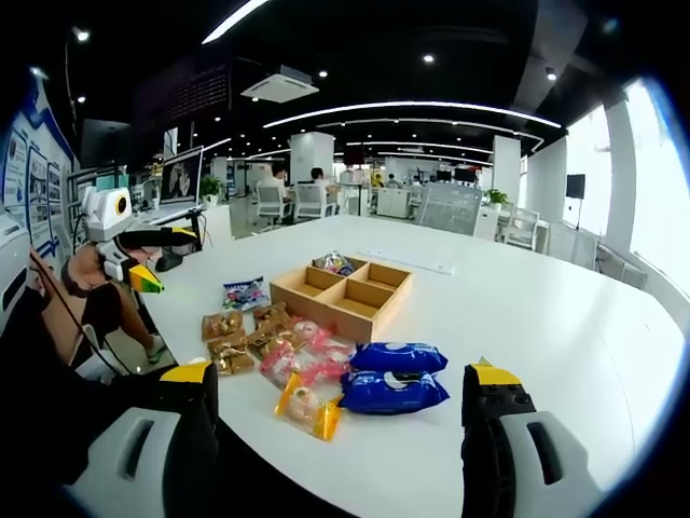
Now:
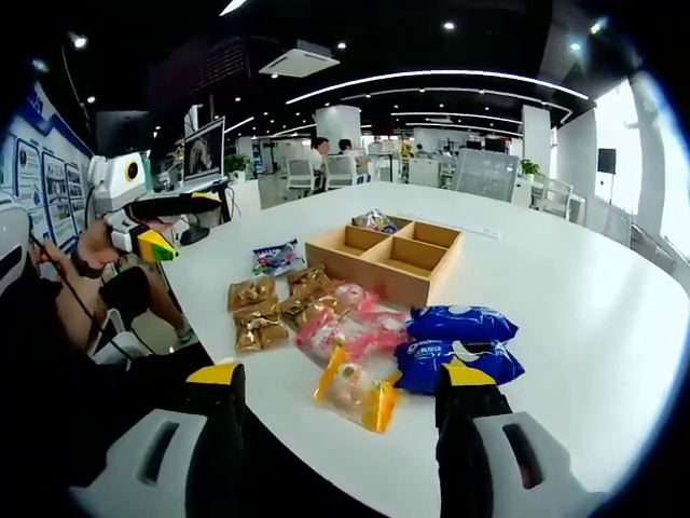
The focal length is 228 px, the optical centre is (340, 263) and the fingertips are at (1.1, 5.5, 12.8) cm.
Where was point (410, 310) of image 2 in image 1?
[355, 345]
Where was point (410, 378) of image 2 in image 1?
[350, 400]
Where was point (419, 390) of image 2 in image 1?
[359, 409]
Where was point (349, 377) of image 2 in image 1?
[301, 398]
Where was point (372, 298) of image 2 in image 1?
[325, 333]
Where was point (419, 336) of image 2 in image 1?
[361, 366]
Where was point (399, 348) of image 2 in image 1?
[343, 376]
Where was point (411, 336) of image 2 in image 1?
[354, 366]
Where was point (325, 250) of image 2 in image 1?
[286, 291]
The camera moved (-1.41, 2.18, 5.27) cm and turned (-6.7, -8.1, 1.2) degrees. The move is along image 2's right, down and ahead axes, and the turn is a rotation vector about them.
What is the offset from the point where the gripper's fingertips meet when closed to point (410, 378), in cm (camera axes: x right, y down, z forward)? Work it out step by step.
Match in image 1: (350, 400)
Lens distortion: too large to triangulate
Estimated depth ≈ 15.4 cm
Right of the camera ≈ 5.4 cm
Down from the camera ≈ 8.9 cm
From the fingertips = (right, down, depth) - fingertips = (5.4, 8.9, 15.4) - (1.1, 5.5, 12.8) = (4.3, 3.4, 2.6) cm
Between the fingers? no
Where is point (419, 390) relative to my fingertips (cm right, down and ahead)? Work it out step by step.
Match in image 1: (359, 409)
Lens distortion: too large to triangulate
Estimated depth ≈ 15.6 cm
Right of the camera ≈ 6.4 cm
Down from the camera ≈ 10.3 cm
From the fingertips = (right, down, depth) - fingertips = (6.4, 10.3, 15.6) - (1.1, 5.5, 12.8) = (5.3, 4.8, 2.8) cm
Between the fingers? no
